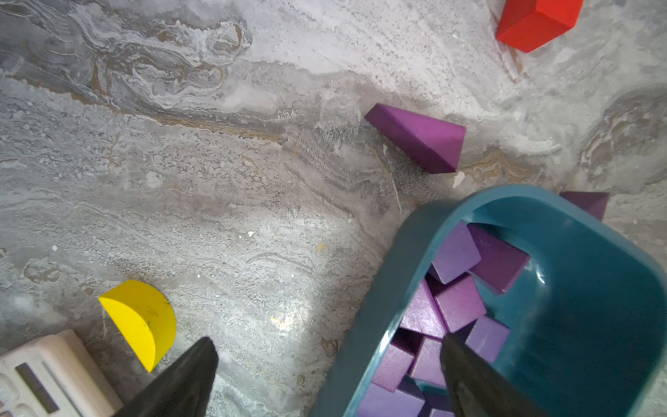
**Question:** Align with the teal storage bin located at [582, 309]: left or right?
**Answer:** right

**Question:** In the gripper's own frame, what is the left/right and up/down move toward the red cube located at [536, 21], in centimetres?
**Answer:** right by 12.8 cm and up by 12.2 cm

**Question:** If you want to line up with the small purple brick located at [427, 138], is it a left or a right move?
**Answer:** right

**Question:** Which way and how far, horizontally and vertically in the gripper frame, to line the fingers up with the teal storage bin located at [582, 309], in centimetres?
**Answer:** right by 18.1 cm and down by 4.4 cm

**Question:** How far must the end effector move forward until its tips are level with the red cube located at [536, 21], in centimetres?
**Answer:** 11.5 cm

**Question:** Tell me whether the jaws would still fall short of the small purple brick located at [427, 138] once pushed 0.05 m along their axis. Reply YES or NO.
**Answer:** YES

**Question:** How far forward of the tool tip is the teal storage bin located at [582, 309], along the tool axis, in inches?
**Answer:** 2.2 in

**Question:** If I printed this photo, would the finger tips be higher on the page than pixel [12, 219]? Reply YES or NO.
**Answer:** NO

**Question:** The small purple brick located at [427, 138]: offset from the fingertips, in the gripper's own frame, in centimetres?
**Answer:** right by 5.9 cm, up by 6.2 cm and forward by 8.0 cm

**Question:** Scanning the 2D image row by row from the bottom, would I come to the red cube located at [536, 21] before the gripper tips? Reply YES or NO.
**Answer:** NO

